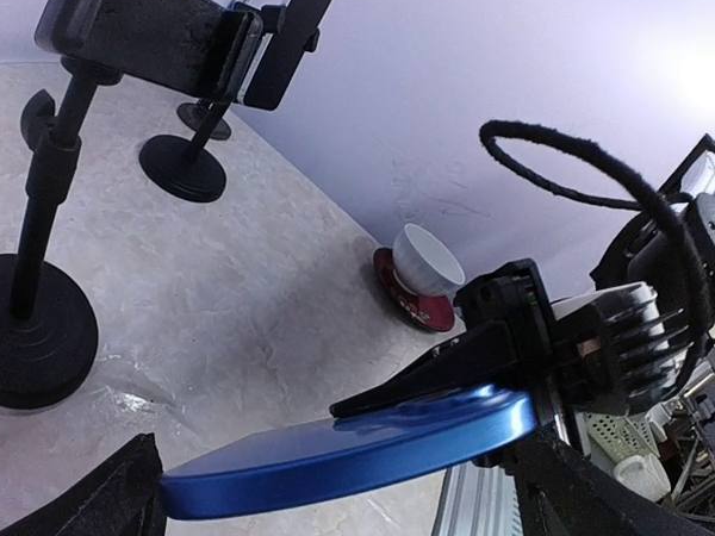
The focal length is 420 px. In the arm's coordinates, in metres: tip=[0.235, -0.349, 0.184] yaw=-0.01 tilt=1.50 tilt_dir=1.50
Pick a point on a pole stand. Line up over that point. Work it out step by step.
Pole stand: pixel (25, 326)
Where the gripper would land: below the image
Offset right in the image ≈ -0.123 m
Offset up in the image ≈ 0.099 m
Image right, in the arm's axes = (cos(yaw), sin(yaw)) = (cos(-0.01), sin(-0.01)) = (1.000, -0.010)
Image up, in the arm's axes = (-sin(yaw), cos(yaw)) = (0.010, 1.000)
Move = offset right · image right + offset up · image up = -0.123 · (1.000, -0.010) + 0.099 · (0.010, 1.000) = (-0.122, 0.100) m
Target = tip + move = (0.235, -0.349) + (-0.122, 0.100) = (0.113, -0.249) m
Length of the move = √((-0.122)² + 0.100²) = 0.158 m
Lined up already (within 0.02 m)? 0.158 ≥ 0.02, so no
